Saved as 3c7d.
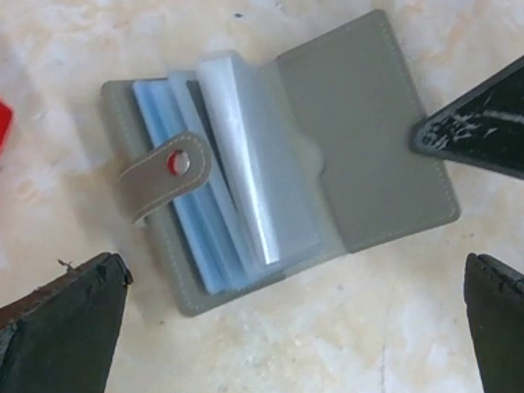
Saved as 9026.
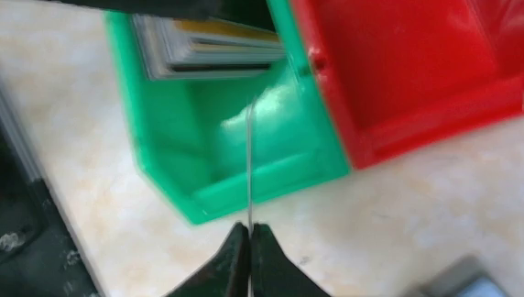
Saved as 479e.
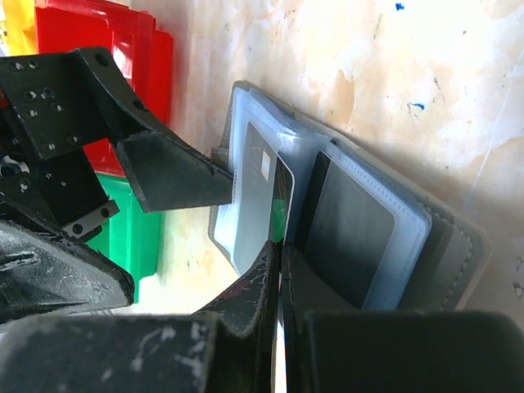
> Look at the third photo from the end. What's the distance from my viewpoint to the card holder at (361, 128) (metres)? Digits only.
0.283
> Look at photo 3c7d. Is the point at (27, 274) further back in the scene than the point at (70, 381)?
Yes.
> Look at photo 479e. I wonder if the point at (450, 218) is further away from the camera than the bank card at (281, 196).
No.
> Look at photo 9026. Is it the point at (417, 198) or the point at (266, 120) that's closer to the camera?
point at (417, 198)
